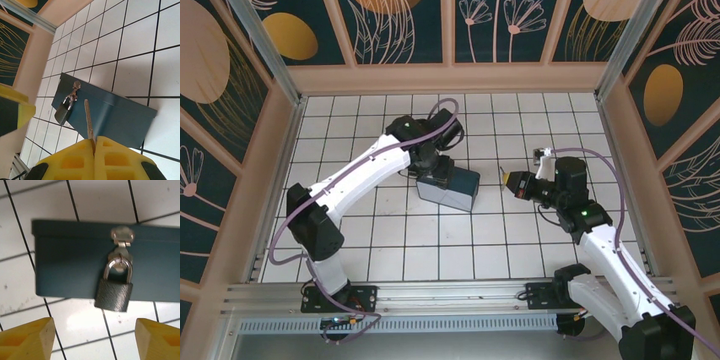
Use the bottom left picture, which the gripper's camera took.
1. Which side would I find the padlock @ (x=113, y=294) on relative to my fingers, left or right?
Right.
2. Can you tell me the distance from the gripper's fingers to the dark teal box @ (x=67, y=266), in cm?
Approximately 6.7 centimetres.
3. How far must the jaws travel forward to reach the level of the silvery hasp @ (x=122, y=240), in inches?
Approximately 2.6 inches.
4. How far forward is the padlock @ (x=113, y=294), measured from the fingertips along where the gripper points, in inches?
Approximately 1.8 inches.
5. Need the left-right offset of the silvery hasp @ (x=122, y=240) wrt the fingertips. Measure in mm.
Right 26 millimetres.
